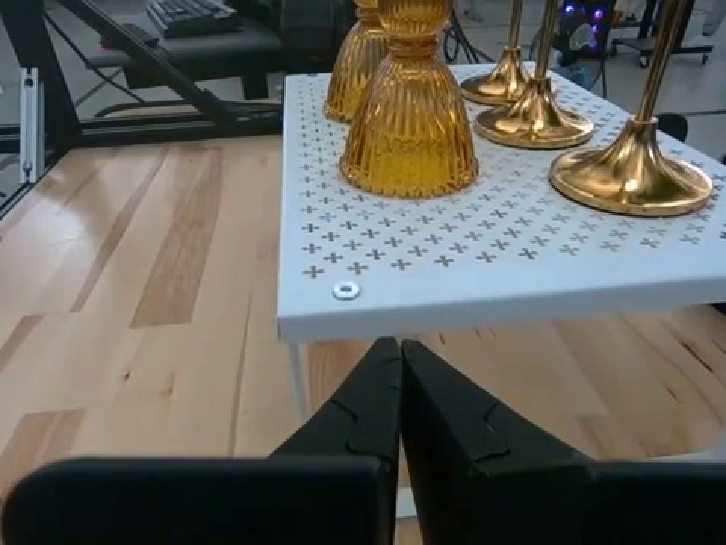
How far does the camera sit from the white tray at (475,249) in cm? -> 18.6 cm.
How far does the camera sit from the wooden table at (96,303) in cm? -> 38.6 cm.
How far does the camera sit from the point at (68,262) in cm? -> 43.5 cm.
How far does the camera sit from the point at (55,376) in cm? -> 32.1 cm.
How far does the camera sit from the point at (147,283) in cm? -> 40.6 cm.
